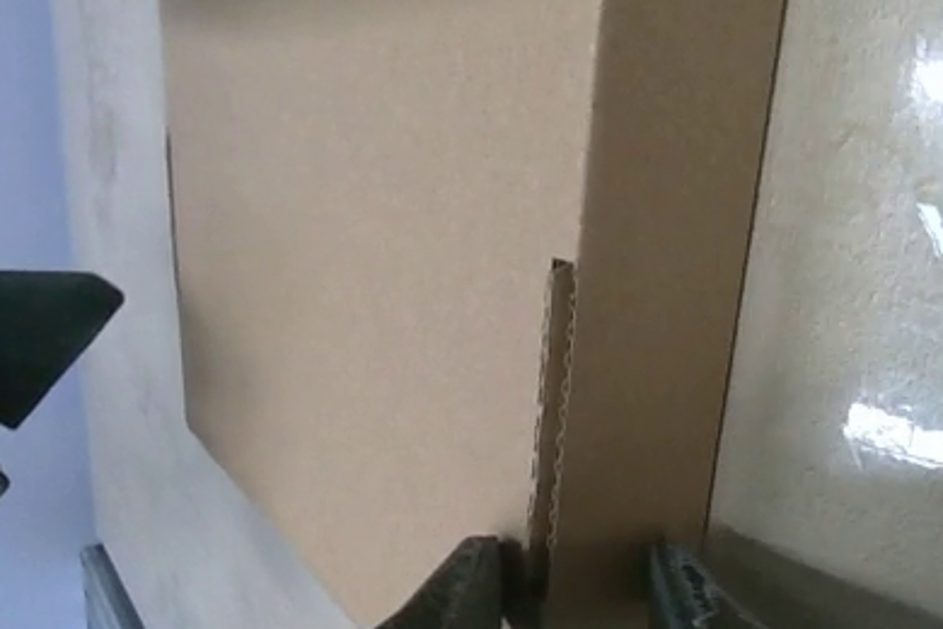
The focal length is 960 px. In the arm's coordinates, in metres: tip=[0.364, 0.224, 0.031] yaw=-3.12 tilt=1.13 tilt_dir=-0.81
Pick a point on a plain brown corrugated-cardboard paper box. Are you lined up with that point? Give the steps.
Plain brown corrugated-cardboard paper box: pixel (467, 158)
Going straight down, the gripper lands at: (679, 536)
Offset right in the image ≈ -0.009 m
Offset up in the image ≈ 0.060 m
Image right, in the arm's axes = (cos(yaw), sin(yaw)) = (cos(-3.12), sin(-3.12)) = (-1.000, -0.022)
Image up, in the arm's axes = (-sin(yaw), cos(yaw)) = (0.022, -1.000)
Move = offset right × image right + offset up × image up = -0.009 × (-1.000, -0.022) + 0.060 × (0.022, -1.000) = (0.010, -0.060) m
New position = tip + move = (0.364, 0.224) + (0.010, -0.060) = (0.374, 0.164) m
Distance to move = √(0.010² + (-0.060)²) = 0.061 m
Lined up (within 0.02 m)? 0.061 ≥ 0.02, so no
